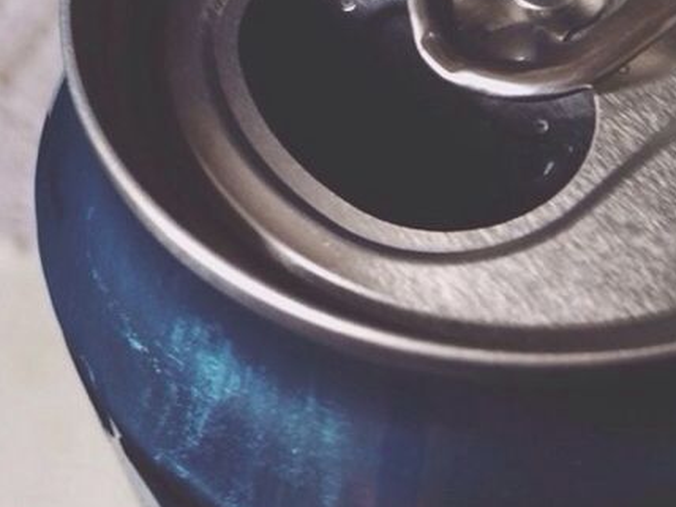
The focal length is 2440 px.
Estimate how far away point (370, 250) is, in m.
0.133
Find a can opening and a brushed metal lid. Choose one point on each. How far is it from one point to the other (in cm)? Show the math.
Can opening: at (397, 111), depth ≈ 14.3 cm
Brushed metal lid: at (570, 172), depth ≈ 14.1 cm
Offset across the image ≈ 1.1 cm
Depth offset = 14.3 - 14.1 = 0.2 cm
Distance = √(offset across the image² + depth offset²) = √(1.1² + 0.2²) = 1.1 cm
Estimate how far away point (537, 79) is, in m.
0.134
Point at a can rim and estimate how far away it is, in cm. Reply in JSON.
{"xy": [533, 357], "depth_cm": 12.2}
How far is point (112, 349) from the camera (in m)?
0.142
